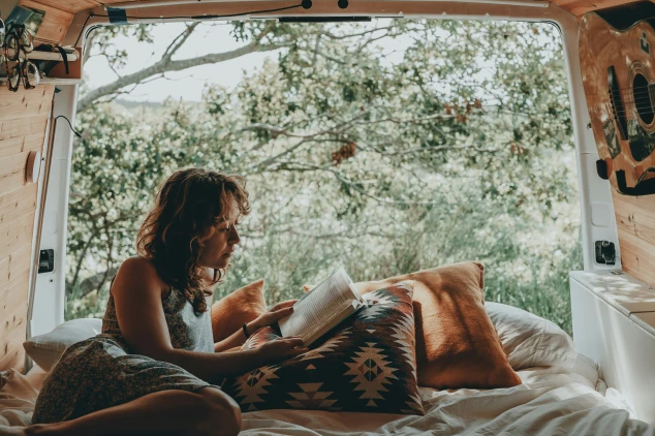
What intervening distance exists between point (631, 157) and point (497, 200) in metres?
2.57

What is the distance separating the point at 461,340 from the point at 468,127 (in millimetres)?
2622

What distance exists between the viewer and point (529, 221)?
5.05 m

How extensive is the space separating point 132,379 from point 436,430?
955 mm

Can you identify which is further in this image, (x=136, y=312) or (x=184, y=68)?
(x=184, y=68)

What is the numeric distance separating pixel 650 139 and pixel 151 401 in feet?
5.64

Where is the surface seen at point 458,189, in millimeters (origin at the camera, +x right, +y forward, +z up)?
(968, 5042, 211)

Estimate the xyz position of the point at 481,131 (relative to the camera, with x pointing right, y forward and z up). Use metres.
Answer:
(1.14, 5.00, 0.63)

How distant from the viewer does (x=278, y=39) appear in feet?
16.2

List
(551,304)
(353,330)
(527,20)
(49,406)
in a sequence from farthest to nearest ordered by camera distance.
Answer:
(551,304) > (527,20) > (353,330) > (49,406)

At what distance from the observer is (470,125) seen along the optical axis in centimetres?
501

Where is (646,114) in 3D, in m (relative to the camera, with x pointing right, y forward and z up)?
(1.02, 2.18, 0.33)

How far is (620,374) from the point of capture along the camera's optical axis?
8.83ft

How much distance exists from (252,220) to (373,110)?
47.5 inches

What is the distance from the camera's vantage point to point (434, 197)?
16.5 feet

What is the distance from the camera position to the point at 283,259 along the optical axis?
489 cm

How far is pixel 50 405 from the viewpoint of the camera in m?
2.03

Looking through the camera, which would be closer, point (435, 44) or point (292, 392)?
point (292, 392)

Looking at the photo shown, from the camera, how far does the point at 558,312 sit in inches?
188

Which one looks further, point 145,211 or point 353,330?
point 145,211

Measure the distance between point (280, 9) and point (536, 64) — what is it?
2436 mm

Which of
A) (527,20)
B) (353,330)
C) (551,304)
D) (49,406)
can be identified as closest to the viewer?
(49,406)

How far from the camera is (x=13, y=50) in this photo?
256 centimetres
